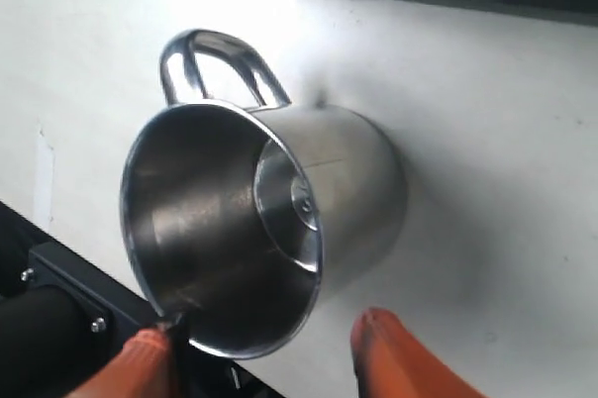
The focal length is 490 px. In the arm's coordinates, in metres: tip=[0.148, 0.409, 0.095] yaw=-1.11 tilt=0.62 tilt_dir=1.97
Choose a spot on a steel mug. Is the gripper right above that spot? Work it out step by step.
Steel mug: at (262, 223)
Going straight down, the gripper lands at: (339, 297)
Error right in the image ≈ -0.079 m
Error up in the image ≈ -0.012 m, after correcting for the viewing angle (in raw pixels, the point is above the landing spot)
Image right, in the arm's axes = (cos(yaw), sin(yaw)) = (cos(-1.11), sin(-1.11)) = (0.445, -0.896)
Image up, in the arm's axes = (-sin(yaw), cos(yaw)) = (0.896, 0.445)
Move = error right · image right + error up · image up = -0.079 · (0.445, -0.896) + (-0.012) · (0.896, 0.445) = (-0.046, 0.065) m
New position = tip + move = (0.148, 0.409) + (-0.046, 0.065) = (0.102, 0.474) m
Distance to move = √((-0.046)² + 0.065²) = 0.080 m
Lined up (within 0.02 m)? 0.080 ≥ 0.02, so no
